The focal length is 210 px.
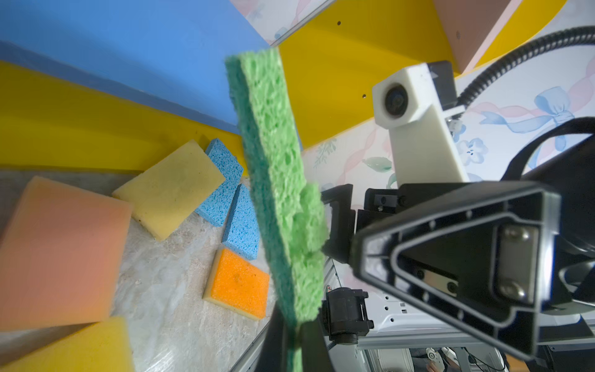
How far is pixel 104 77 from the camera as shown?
0.394ft

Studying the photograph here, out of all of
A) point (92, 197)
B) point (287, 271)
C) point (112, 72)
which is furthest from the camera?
point (92, 197)

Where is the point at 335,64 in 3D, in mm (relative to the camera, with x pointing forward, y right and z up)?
(357, 74, 203)

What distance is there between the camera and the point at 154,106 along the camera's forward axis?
15.4cm

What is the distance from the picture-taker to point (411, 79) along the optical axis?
12.9 cm

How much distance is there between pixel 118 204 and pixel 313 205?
224 mm

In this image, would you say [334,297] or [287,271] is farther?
[334,297]

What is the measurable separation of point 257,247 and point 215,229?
9.0cm

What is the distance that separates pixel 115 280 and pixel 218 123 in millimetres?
164

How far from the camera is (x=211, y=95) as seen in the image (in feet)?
0.658

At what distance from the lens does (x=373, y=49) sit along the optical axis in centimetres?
33.1

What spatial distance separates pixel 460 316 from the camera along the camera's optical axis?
0.087 metres

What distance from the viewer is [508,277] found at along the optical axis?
0.090m

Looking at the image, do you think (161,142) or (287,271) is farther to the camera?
(161,142)

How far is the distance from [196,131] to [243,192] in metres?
0.129

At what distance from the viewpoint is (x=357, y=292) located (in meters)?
0.414

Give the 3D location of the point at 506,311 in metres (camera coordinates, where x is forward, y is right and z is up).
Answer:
(0.088, 0.090, -0.047)
